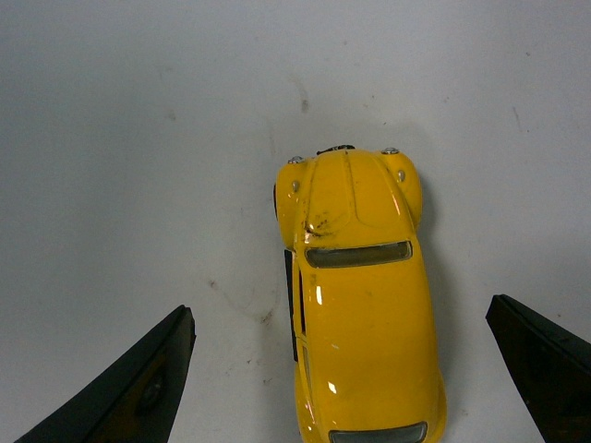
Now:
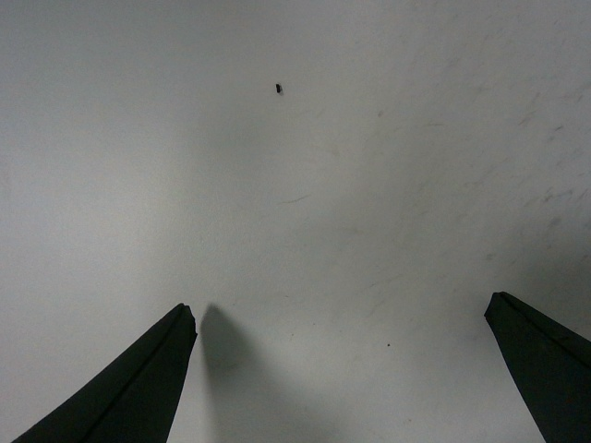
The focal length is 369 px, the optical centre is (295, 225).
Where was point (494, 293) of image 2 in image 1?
on the gripper
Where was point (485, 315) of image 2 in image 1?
on the gripper
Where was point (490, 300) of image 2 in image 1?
on the gripper
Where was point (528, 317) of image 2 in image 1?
on the gripper
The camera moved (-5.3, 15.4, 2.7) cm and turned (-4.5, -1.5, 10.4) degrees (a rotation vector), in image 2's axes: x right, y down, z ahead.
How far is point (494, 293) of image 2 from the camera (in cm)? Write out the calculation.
Same point in image 1: it moves with the camera, so can't triangulate
Estimated depth ≈ 9.7 cm
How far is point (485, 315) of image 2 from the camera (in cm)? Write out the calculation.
Same point in image 1: it moves with the camera, so can't triangulate
Estimated depth ≈ 10.1 cm
